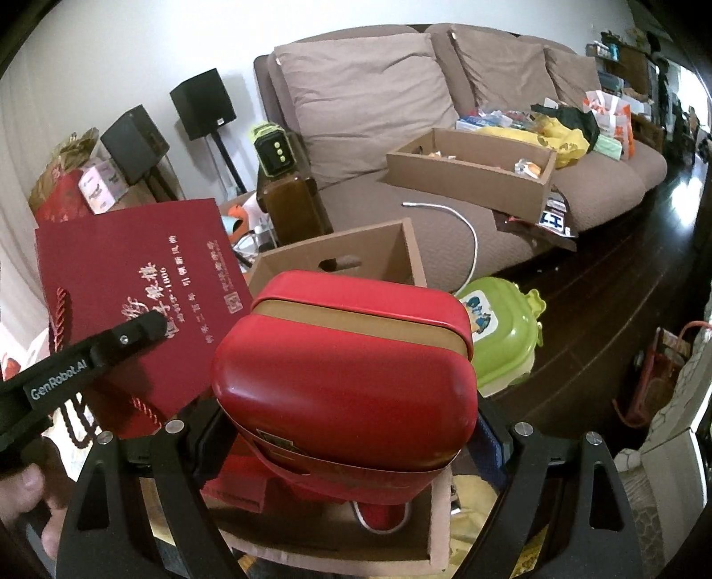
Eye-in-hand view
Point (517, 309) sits 42.2 centimeters from the camera.
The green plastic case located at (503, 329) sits 40.9 centimeters from the camera.
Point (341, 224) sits 57.9 centimeters from the camera.
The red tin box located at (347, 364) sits 6.7 centimeters from the camera.
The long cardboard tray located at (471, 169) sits 45.3 centimeters from the camera.
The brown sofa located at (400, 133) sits 67.9 centimeters from the camera.
